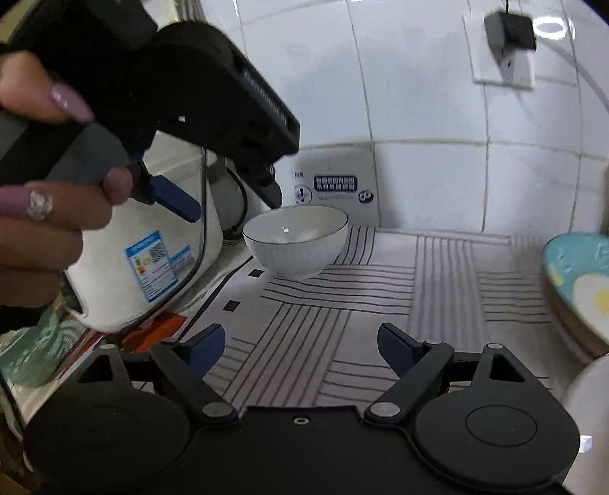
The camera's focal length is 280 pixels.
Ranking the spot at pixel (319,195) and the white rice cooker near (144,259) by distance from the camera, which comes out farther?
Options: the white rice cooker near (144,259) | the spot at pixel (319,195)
the spot at pixel (319,195)
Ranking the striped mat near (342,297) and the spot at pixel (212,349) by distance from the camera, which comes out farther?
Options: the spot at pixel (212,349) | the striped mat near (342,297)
the striped mat near (342,297)
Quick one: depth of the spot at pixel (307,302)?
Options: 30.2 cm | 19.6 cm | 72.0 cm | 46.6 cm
30.2 cm
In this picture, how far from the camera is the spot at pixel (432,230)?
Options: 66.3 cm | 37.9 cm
37.9 cm
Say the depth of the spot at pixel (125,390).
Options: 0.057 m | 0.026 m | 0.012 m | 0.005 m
0.057 m
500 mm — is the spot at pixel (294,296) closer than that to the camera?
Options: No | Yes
Yes
